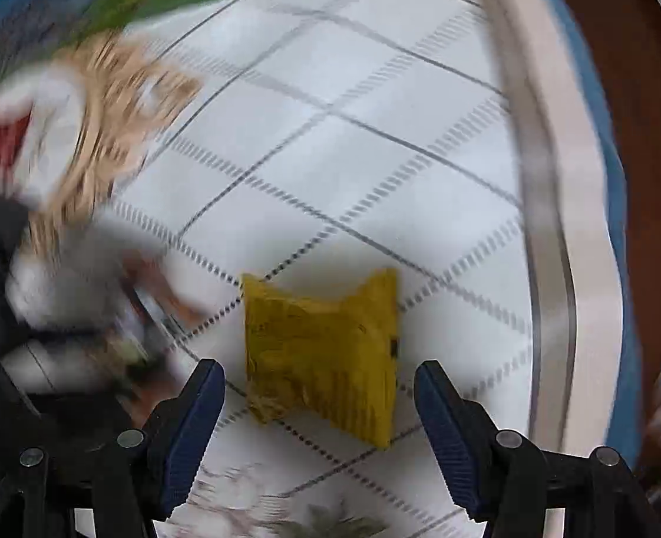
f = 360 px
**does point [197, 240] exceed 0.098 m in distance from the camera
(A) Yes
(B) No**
(A) Yes

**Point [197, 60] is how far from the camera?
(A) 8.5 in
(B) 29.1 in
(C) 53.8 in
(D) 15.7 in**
(A) 8.5 in

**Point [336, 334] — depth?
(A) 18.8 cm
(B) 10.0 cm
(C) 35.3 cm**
(A) 18.8 cm

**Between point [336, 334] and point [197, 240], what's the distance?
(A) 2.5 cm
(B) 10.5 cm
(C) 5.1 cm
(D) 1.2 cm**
(B) 10.5 cm

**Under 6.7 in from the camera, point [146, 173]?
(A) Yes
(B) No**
(B) No

